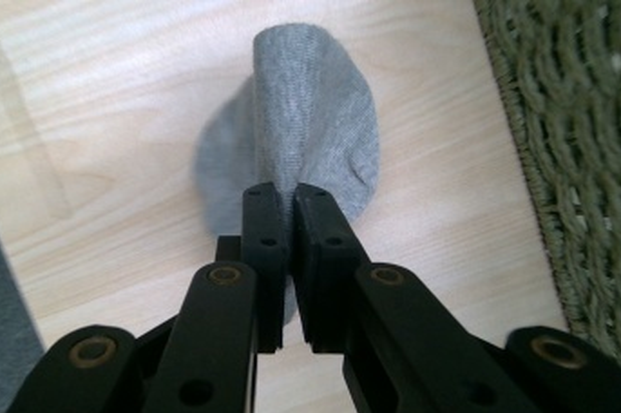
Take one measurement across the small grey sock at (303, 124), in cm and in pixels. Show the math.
True span ≈ 7.6 cm
Edge pixels: (201, 135), (375, 117)
Span in the image = √((375 − 201)² + (135 − 117)²) = 175 px
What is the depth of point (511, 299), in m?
0.186
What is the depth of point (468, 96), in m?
0.176
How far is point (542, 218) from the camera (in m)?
0.177
